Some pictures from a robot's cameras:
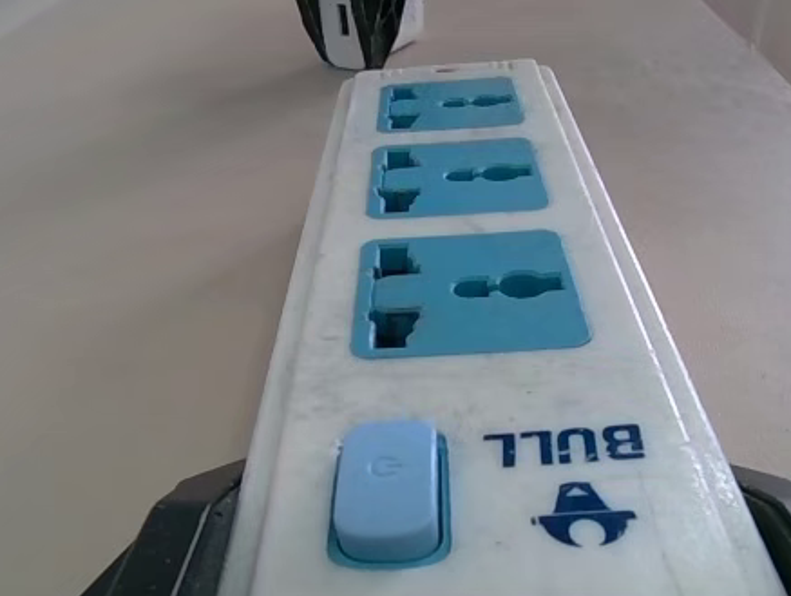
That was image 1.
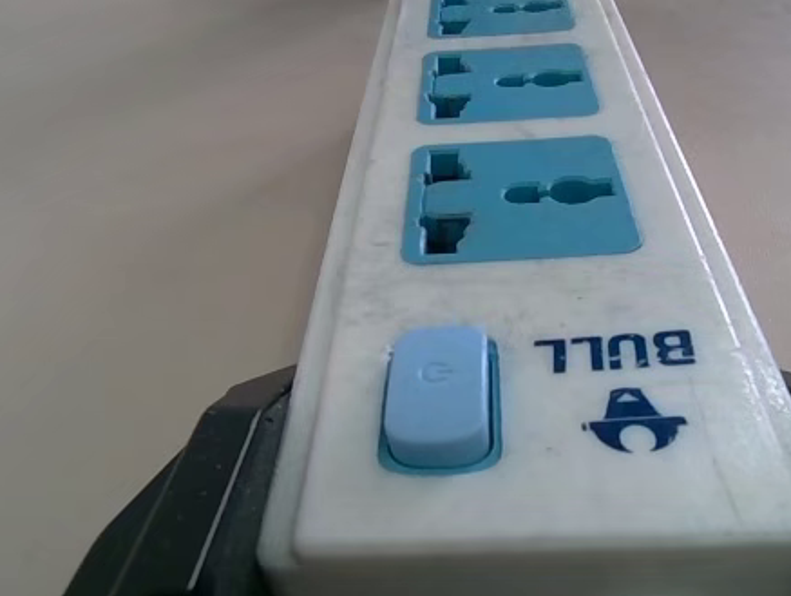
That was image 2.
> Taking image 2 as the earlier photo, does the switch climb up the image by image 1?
No
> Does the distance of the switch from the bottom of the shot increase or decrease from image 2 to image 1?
Decrease
